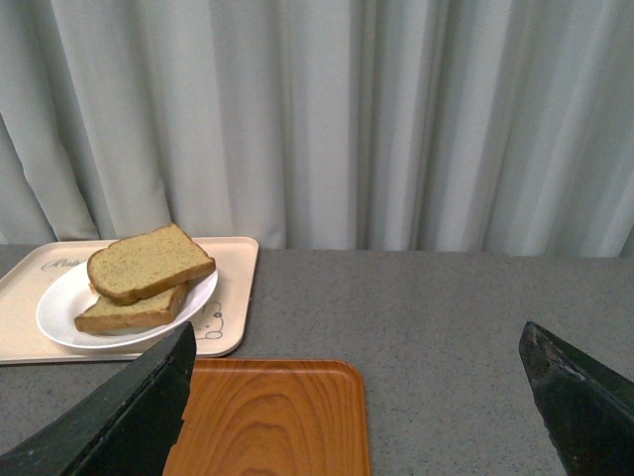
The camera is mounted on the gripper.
The distance from the camera to the spot at x=85, y=380 is 0.441 metres.
Between the spot at x=500, y=51 and the spot at x=249, y=262, the nearer to the camera turns out to be the spot at x=500, y=51.
Comparing how far the spot at x=93, y=311 and the spot at x=220, y=132 are from the camera, the nearer is the spot at x=93, y=311.
The distance between the lens and the spot at x=538, y=272 is 0.625 metres.
